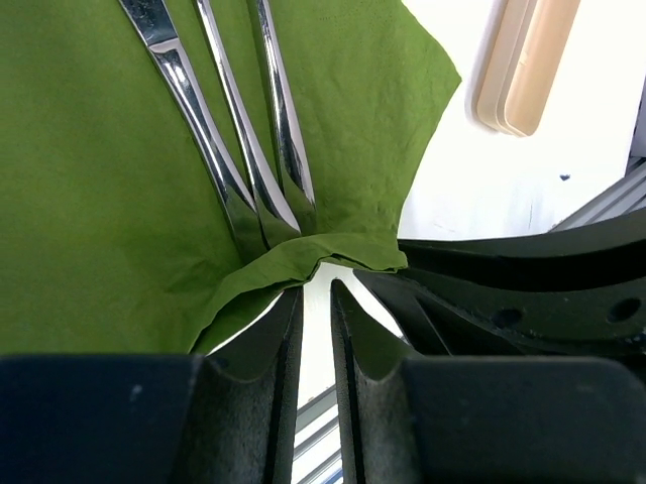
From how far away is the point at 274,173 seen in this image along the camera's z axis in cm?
17.2

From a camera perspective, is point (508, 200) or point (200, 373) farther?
point (508, 200)

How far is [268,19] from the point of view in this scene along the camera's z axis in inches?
5.77

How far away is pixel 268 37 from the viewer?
149 millimetres

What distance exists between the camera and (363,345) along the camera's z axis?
0.292 ft

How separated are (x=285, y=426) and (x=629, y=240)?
0.105 meters

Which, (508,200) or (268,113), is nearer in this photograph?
(268,113)

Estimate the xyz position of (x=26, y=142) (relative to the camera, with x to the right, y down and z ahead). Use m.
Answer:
(-0.089, -0.030, 0.117)

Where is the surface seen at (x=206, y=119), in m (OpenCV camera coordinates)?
(-0.043, -0.046, 0.146)

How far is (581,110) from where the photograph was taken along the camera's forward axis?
0.337 metres

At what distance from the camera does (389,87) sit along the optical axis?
0.197 meters

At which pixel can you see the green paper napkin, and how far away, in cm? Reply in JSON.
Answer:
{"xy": [101, 202], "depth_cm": 13.3}

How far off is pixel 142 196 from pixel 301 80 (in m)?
0.080

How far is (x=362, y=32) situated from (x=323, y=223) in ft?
0.292

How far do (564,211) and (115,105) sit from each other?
0.388 metres

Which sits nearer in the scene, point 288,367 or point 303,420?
point 288,367

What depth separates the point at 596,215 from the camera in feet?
1.369

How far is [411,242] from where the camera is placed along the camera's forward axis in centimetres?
17.7
